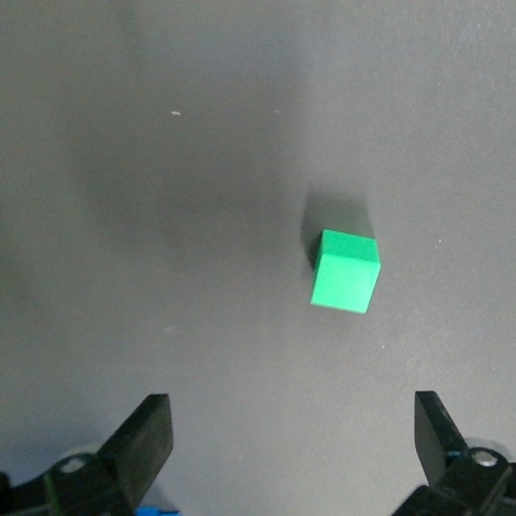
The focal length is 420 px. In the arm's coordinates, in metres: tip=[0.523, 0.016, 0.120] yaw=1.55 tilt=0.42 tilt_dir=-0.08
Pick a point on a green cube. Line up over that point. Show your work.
Green cube: pixel (346, 271)
Going straight down, the gripper lands at: (309, 258)
Offset right in the picture ≈ 0.024 m
Offset up in the picture ≈ 0.010 m, ignoring height (the point only appears below the landing spot because of the viewpoint)
Picture right, in the arm's axes = (cos(yaw), sin(yaw)) = (cos(1.55), sin(1.55)) = (0.021, 1.000)
Picture up, in the arm's axes = (-sin(yaw), cos(yaw)) = (-1.000, 0.021)
Move = offset right × picture right + offset up × picture up = 0.024 × (0.021, 1.000) + 0.010 × (-1.000, 0.021) = (-0.009, 0.024) m
Target = tip + move = (0.523, 0.016) + (-0.009, 0.024) = (0.514, 0.040) m
Length of the move = √((-0.009)² + 0.024²) = 0.026 m
Lined up before the move (within 0.02 m)? 0.026 ≥ 0.02, so no
